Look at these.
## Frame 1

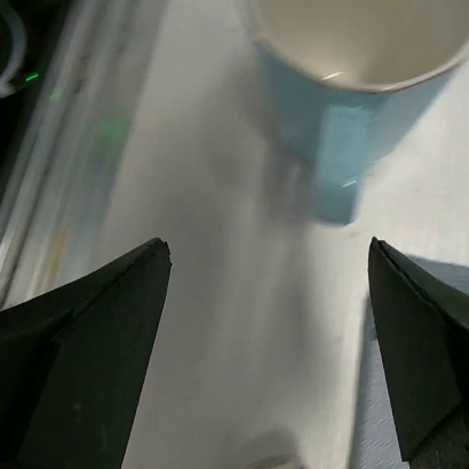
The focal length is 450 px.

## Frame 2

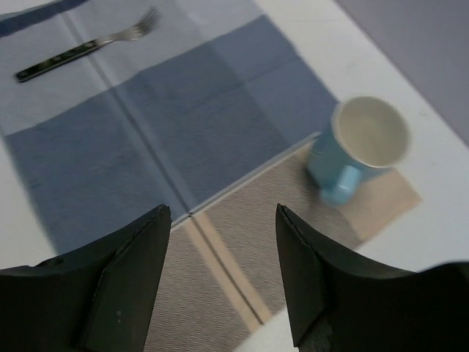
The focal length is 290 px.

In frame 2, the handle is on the left.
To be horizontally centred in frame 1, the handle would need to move left.
